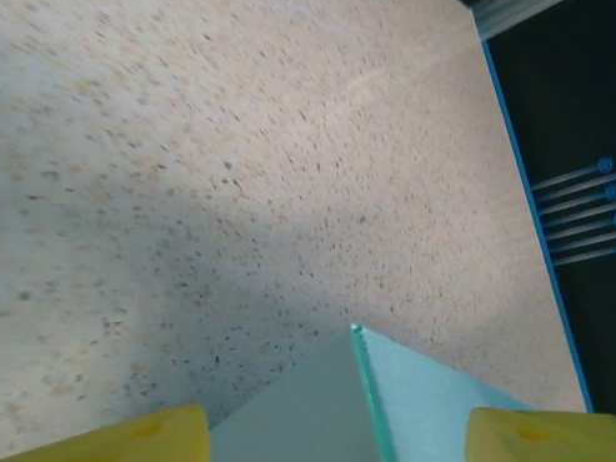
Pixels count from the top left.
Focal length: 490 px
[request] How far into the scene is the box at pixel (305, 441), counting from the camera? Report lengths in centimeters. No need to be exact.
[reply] I'd say 12 cm.
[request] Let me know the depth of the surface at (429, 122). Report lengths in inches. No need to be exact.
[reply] That's 17 in.
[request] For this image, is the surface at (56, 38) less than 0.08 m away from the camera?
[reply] no
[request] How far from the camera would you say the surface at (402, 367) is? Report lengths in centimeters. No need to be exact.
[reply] It's 13 cm away.
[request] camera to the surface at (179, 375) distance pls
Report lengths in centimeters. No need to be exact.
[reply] Its depth is about 19 cm.
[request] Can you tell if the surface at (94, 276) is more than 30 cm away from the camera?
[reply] no
